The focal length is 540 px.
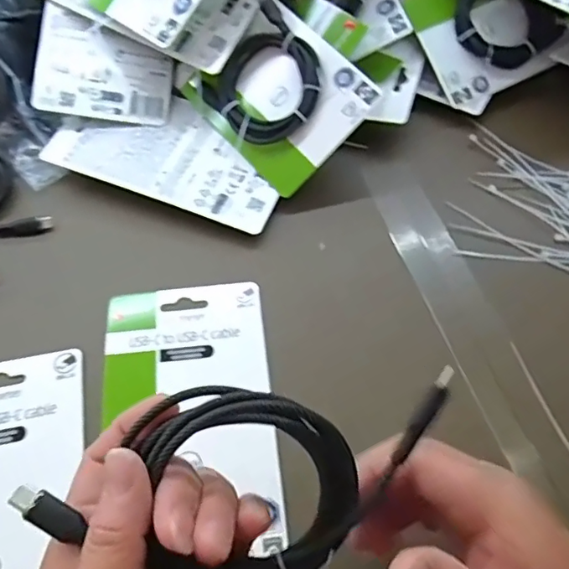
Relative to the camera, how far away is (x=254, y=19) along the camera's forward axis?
1.335 ft

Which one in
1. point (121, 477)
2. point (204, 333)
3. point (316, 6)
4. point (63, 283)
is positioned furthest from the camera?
point (316, 6)

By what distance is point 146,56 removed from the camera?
0.427 metres

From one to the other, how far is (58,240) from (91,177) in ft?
0.174

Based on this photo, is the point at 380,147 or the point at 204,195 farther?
the point at 380,147

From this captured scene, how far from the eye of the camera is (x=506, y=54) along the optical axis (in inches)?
17.59

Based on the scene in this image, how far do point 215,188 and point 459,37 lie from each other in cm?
23.5

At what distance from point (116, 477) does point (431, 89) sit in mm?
390

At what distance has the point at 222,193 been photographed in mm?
389

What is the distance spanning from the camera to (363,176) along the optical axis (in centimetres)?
41.7

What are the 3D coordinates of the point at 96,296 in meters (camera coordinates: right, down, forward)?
(-0.133, 0.008, 0.375)

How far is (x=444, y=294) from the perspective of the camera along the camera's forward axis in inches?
14.14

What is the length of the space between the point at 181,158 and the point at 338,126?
0.389 ft

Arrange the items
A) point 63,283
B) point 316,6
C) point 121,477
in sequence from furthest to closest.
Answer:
1. point 316,6
2. point 63,283
3. point 121,477

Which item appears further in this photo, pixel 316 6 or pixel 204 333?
pixel 316 6

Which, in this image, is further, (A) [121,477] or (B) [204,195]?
(B) [204,195]

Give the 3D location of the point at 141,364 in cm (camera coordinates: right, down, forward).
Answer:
(-8.9, 4.9, 32.8)

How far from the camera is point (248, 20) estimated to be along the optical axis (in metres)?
0.405

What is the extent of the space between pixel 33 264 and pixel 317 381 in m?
0.216

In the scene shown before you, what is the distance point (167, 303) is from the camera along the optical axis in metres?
0.352

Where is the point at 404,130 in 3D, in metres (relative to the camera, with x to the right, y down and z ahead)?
(0.095, -0.123, 0.432)

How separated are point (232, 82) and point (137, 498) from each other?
12.49 inches

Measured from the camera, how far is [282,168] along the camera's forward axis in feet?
1.289
